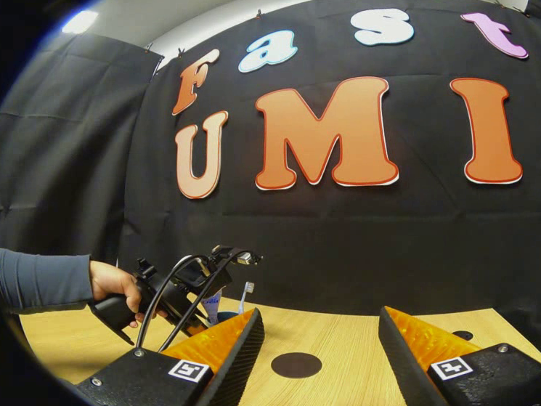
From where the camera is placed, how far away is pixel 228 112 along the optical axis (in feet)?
2.29

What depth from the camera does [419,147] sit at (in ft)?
1.31

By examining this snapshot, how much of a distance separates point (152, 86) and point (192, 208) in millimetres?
830

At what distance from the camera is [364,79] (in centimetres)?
45.8

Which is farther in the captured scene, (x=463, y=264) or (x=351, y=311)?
(x=351, y=311)

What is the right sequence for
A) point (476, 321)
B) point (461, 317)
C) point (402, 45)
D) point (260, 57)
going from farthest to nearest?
point (260, 57), point (402, 45), point (461, 317), point (476, 321)

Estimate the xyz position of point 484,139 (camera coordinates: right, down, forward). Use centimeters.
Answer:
(42.9, -16.1, 31.1)

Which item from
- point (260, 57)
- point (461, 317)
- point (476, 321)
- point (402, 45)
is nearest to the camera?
point (476, 321)

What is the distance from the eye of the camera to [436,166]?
382 mm

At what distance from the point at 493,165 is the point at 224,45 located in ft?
3.51

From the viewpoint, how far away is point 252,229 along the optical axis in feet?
2.08

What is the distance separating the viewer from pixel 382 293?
1.492 feet

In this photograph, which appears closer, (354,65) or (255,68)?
(354,65)

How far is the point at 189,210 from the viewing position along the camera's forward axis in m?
0.78

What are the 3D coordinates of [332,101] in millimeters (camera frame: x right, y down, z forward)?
(139, -282, 502)

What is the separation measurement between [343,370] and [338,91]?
2.193ft

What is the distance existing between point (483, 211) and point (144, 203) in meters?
1.11

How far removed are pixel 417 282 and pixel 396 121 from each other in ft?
1.35

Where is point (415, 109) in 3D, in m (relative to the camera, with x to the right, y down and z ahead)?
(0.300, -0.240, 0.397)

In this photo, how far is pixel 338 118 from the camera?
49.3 cm

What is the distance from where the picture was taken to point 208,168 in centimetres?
73.3

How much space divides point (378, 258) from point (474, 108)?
450 mm
